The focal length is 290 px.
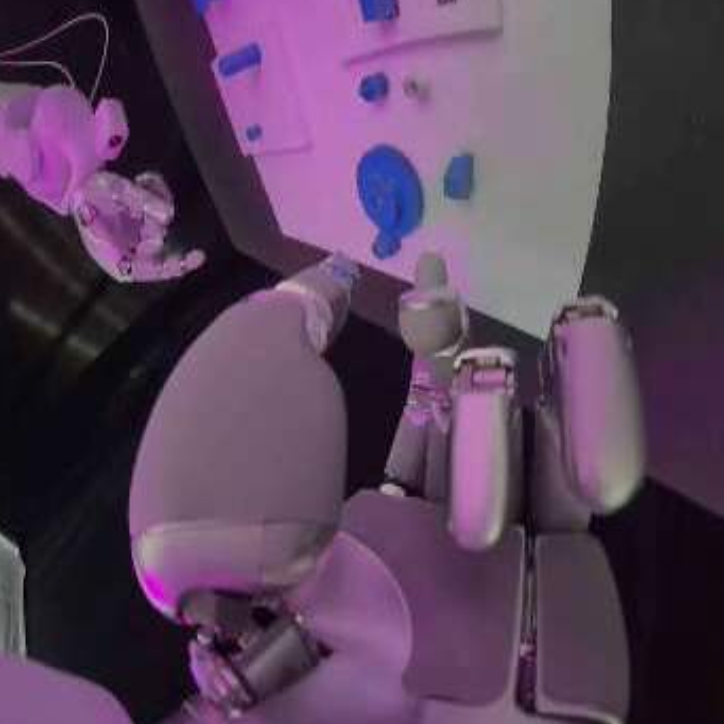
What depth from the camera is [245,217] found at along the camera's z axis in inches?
19.53

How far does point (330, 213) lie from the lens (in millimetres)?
295

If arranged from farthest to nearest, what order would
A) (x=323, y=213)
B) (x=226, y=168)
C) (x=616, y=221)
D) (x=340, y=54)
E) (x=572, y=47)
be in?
1. (x=226, y=168)
2. (x=323, y=213)
3. (x=340, y=54)
4. (x=616, y=221)
5. (x=572, y=47)

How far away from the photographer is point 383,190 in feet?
0.647

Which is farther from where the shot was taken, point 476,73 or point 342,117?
point 342,117

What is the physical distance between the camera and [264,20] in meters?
0.167

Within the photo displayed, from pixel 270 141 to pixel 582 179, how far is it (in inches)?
11.46

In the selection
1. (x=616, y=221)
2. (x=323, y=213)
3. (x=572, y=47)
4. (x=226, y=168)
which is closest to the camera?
(x=572, y=47)

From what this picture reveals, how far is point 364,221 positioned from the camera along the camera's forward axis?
0.872 ft

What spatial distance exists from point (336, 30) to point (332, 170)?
112mm

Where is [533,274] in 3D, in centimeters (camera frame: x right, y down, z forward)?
(11.8, -4.6, 17.1)

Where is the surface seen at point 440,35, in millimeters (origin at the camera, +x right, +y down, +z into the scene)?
(40, -134, 105)

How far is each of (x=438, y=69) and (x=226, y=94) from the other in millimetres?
279

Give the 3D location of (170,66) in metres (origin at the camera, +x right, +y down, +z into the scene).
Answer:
(-0.357, -0.419, 0.341)

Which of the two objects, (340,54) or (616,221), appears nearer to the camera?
(616,221)

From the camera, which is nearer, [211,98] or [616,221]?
[616,221]

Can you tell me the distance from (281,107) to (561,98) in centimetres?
23.5

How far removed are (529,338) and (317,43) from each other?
0.247 m

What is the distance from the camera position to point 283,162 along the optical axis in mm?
292

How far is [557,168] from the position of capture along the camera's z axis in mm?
118

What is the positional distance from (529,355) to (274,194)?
1.127 ft

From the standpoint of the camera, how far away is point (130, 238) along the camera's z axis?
0.834ft

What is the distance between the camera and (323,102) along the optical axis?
19.7cm
